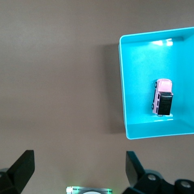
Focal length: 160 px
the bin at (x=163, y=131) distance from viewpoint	0.524 meters.
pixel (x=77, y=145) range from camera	0.623 meters.
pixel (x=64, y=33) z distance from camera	0.535 meters.
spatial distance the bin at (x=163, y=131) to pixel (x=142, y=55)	0.270 meters.
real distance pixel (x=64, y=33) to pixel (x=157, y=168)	0.637 meters.
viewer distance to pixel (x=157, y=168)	0.643 meters.
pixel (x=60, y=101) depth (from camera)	0.586 meters.
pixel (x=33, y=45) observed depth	0.543 meters.
